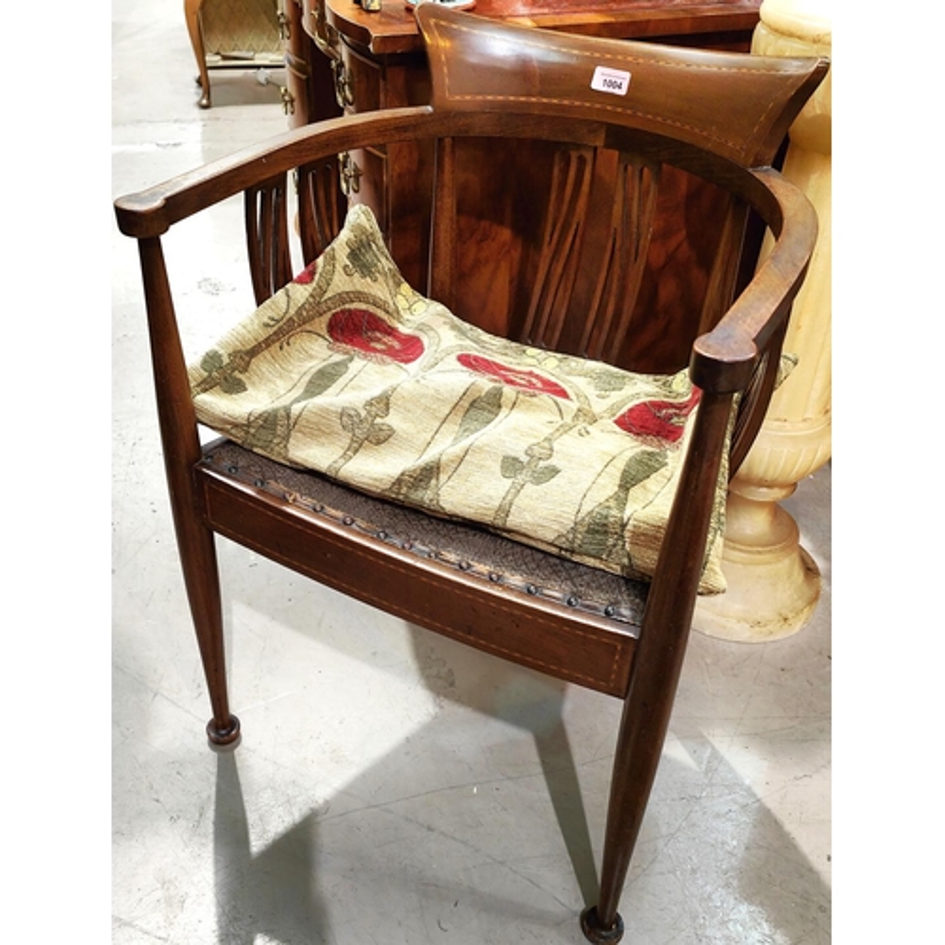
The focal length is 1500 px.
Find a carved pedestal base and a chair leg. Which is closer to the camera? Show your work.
Carved pedestal base: at (762, 573), depth ≈ 185.8 cm
Chair leg: at (208, 624), depth ≈ 158.5 cm
Comparison: 158.5 < 185.8
Closer to the camera: chair leg
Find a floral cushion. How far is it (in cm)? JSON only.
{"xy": [454, 414], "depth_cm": 147.7}
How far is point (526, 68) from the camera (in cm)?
156.7
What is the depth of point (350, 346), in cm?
157.8
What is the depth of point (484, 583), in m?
1.352
